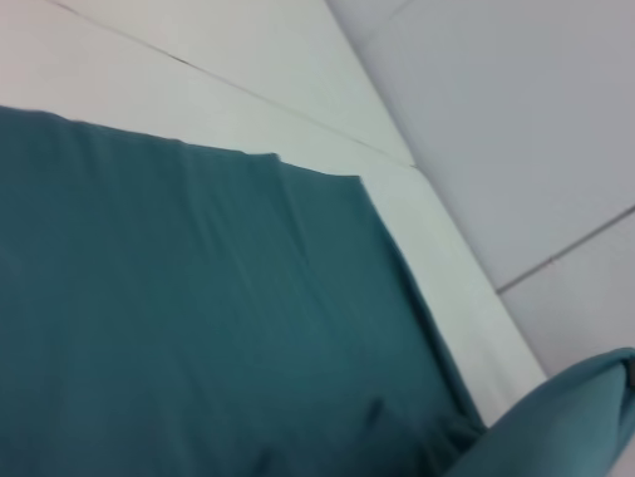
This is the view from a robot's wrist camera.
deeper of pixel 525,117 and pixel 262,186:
Pixel 525,117
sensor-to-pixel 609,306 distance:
869mm
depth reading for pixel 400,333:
595mm
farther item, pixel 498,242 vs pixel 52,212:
Pixel 498,242
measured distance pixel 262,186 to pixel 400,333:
159mm
